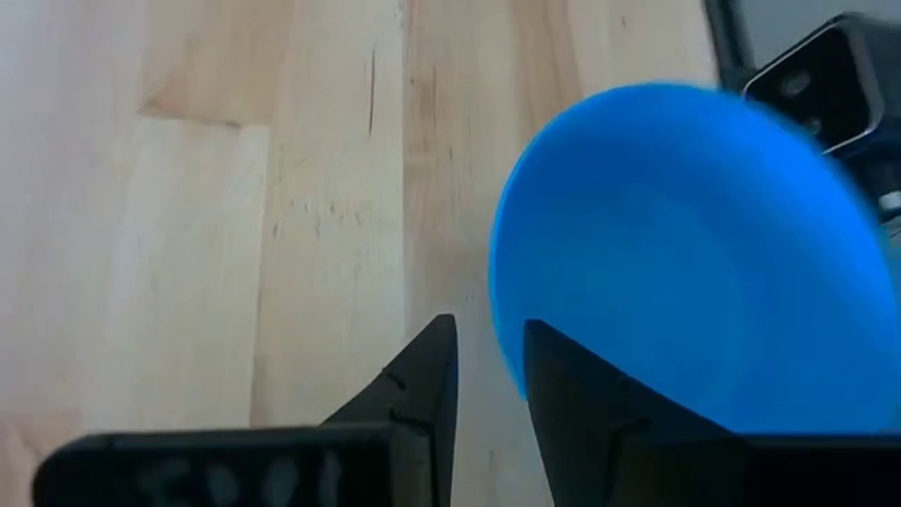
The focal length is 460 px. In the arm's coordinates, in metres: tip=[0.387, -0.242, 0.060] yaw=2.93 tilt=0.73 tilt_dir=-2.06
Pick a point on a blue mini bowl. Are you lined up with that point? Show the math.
Blue mini bowl: at (686, 237)
Going straight down, the gripper lands at: (453, 360)
Offset right in the picture: about 0.084 m
Offset up in the picture: about 0.046 m
Picture right, in the arm's axes = (cos(yaw), sin(yaw)) = (cos(2.93), sin(2.93)) = (-0.978, 0.210)
Picture up, in the arm's axes = (-sin(yaw), cos(yaw)) = (-0.210, -0.978)
Move = offset right * picture right + offset up * picture up = 0.084 * (-0.978, 0.210) + 0.046 * (-0.210, -0.978) = (-0.092, -0.027) m
New position = tip + move = (0.387, -0.242) + (-0.092, -0.027) = (0.295, -0.269) m
Length of the move = sqrt((-0.092)^2 + (-0.027)^2) = 0.096 m
Lined up (within 0.02 m)? 0.096 >= 0.02, so no
